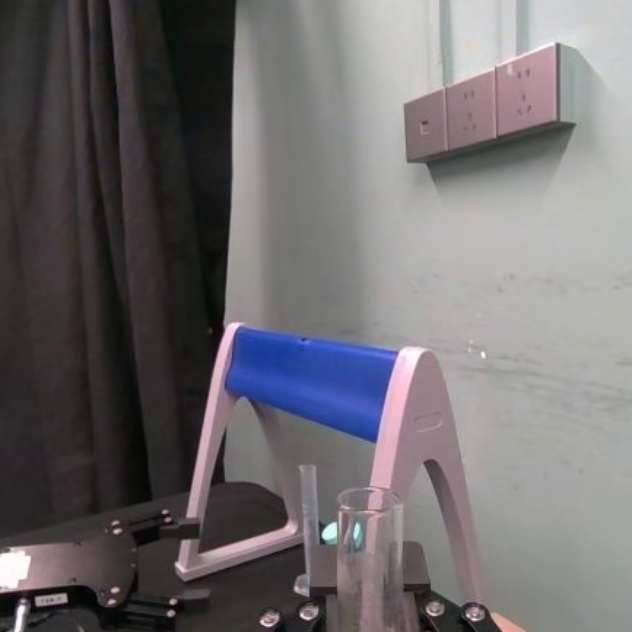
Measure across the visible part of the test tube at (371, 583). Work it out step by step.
Real size ≈ 1.7 cm
Edge pixels: (337, 583), (402, 583)
Size in pixels = 402 - 337 = 65 px
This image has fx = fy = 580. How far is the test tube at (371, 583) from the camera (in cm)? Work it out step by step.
Distance = focal length × real size / size in pixels = 580 × 1.7 / 65 = 15.2 cm
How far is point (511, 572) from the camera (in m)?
0.843
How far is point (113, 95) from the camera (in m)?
0.980
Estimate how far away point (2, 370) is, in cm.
114.0
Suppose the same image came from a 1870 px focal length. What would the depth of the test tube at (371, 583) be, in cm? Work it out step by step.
Distance = focal length × real size / size in pixels = 1870 × 1.7 / 65 = 48.9 cm
